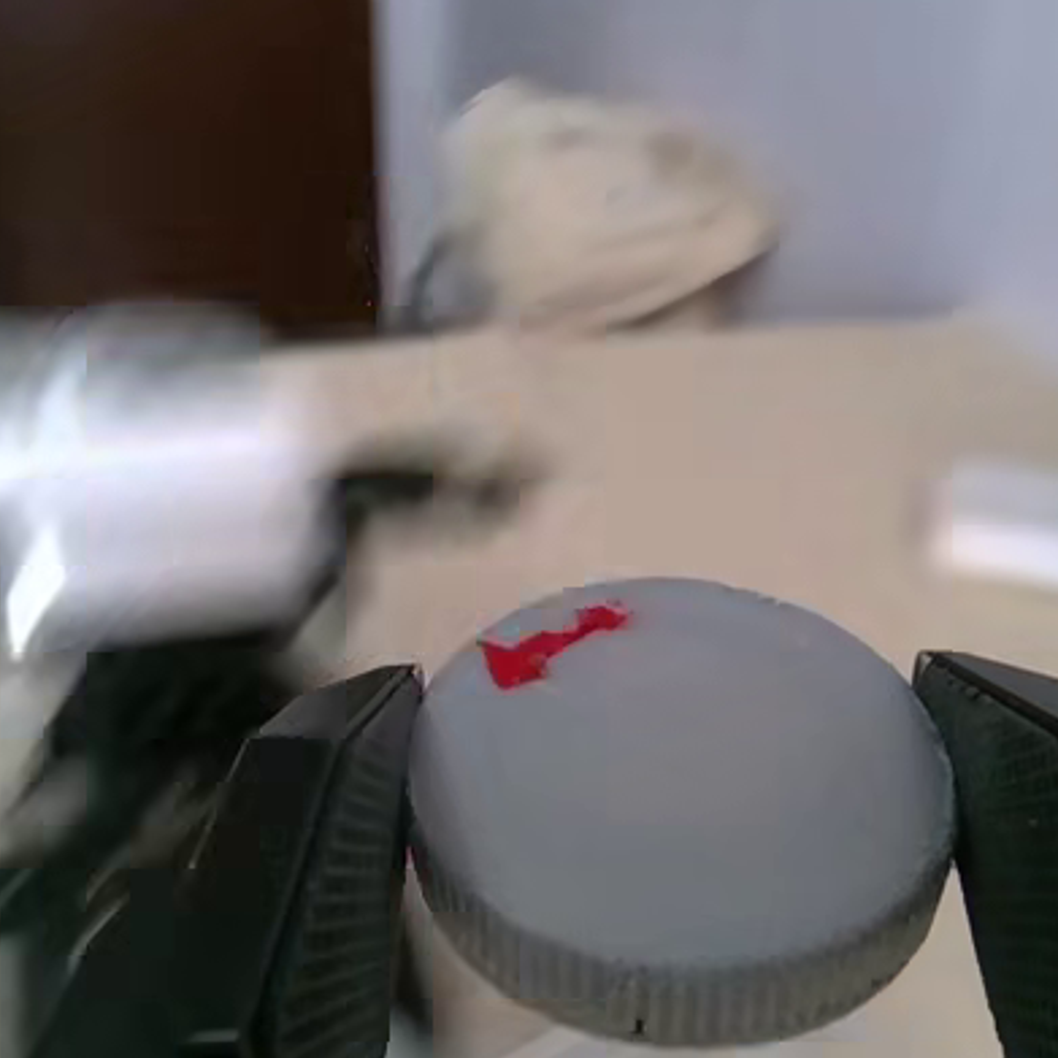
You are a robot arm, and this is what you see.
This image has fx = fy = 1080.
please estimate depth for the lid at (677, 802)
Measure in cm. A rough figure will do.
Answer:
9 centimeters
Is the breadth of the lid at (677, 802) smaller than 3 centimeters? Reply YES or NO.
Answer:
NO
